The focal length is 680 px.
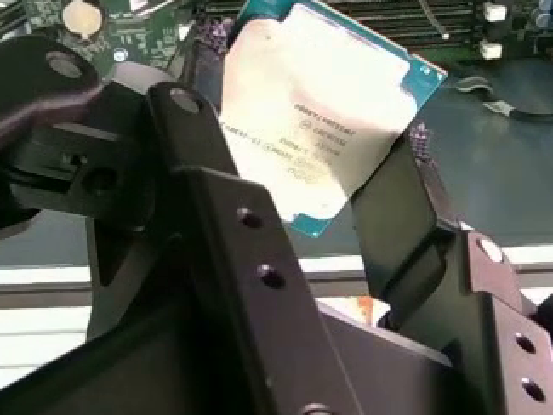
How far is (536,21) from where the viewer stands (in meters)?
0.327

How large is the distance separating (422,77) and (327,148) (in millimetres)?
27

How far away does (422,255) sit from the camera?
0.434 feet

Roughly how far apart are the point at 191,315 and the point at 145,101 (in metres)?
0.047

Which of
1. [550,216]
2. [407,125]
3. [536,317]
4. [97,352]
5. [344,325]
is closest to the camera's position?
[97,352]

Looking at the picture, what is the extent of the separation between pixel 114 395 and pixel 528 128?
27.7 cm

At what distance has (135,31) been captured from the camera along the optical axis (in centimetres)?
33.6

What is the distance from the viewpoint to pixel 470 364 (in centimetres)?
9.5

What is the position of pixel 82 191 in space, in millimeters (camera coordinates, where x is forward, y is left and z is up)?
(106, 31, 3)

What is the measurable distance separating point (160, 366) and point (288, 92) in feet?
0.279

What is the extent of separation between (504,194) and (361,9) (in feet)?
0.391

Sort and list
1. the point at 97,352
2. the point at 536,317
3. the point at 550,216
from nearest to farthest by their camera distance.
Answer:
the point at 97,352 < the point at 536,317 < the point at 550,216

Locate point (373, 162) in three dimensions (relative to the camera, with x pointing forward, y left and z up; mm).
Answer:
(156, -22, 11)

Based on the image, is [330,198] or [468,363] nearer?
[468,363]

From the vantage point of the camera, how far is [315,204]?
161mm

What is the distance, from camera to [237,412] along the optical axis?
0.222ft

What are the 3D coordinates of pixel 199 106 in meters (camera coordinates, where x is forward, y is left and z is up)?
(0.114, 0.013, 0.017)

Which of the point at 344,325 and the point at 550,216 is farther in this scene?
the point at 550,216

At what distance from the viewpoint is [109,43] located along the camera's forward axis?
340mm

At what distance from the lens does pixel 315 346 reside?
75 millimetres

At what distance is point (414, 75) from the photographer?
142 mm

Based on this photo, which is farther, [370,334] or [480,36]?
[480,36]
